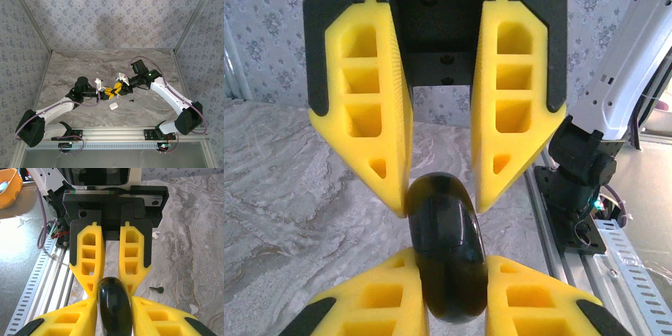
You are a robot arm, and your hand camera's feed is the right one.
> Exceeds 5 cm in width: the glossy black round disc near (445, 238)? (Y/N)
N
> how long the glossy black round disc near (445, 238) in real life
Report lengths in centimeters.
about 4.5 cm
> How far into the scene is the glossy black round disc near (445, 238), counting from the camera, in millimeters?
about 74 mm
